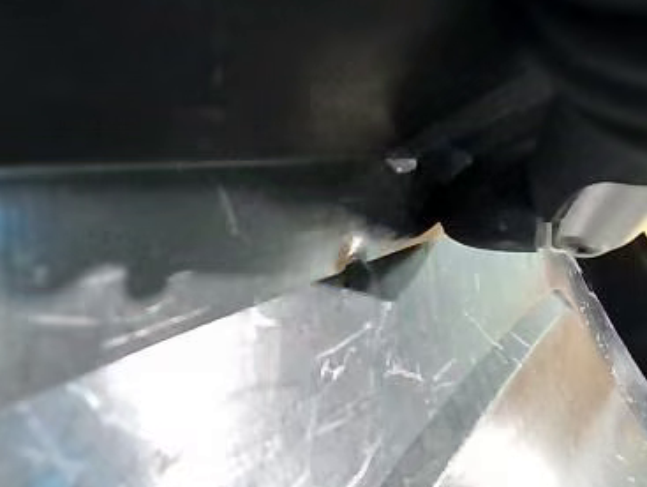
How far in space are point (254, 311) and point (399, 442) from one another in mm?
40

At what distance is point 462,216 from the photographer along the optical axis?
0.114 m

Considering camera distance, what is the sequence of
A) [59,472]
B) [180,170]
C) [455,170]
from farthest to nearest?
[455,170] > [180,170] > [59,472]

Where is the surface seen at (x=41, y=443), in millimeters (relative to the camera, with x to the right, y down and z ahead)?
(-32, 23, 56)

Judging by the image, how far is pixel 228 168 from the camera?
88 mm

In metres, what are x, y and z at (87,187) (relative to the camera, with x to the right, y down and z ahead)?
(-0.031, -0.007, 0.068)

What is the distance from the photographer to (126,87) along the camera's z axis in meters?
0.059

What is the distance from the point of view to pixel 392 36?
0.232 ft

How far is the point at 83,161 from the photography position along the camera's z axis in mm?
67

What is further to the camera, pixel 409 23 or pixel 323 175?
pixel 323 175

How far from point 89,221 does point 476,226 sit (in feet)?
0.247

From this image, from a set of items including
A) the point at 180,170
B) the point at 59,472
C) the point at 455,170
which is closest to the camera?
the point at 59,472

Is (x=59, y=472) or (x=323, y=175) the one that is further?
(x=323, y=175)

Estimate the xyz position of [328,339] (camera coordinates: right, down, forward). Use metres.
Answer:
(0.001, 0.018, 0.097)

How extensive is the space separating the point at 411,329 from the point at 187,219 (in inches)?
2.25

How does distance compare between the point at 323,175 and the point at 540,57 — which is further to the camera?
the point at 323,175

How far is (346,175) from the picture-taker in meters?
0.107

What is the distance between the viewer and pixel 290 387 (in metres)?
0.088

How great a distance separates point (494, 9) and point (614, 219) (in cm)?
3.8

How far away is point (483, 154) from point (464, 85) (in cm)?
2.1

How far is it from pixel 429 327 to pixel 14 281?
3.36 inches

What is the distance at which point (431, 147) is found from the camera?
0.108 metres

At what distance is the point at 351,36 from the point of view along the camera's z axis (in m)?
0.068
